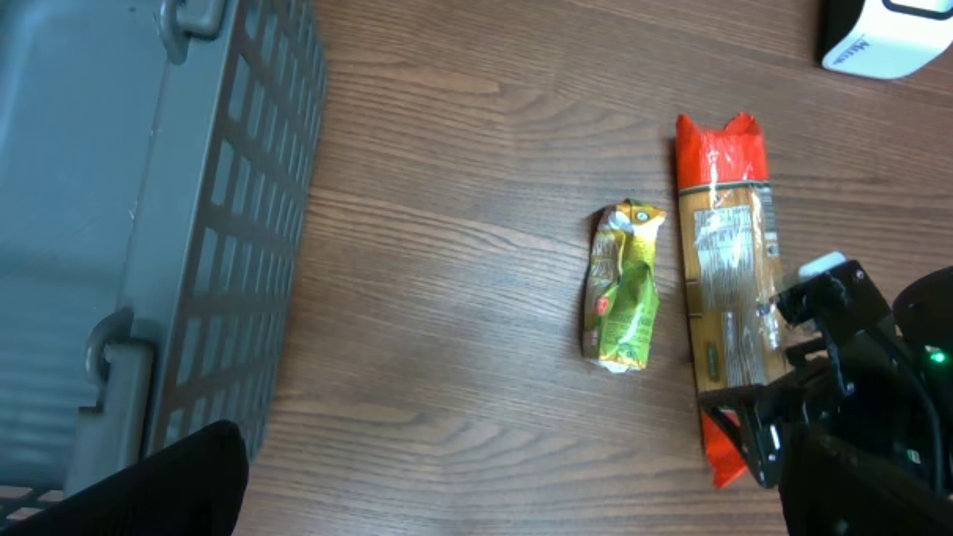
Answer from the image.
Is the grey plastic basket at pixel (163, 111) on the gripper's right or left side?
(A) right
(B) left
B

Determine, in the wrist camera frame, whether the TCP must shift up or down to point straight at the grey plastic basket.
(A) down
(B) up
B

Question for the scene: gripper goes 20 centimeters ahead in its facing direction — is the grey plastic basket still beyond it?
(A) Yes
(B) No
B

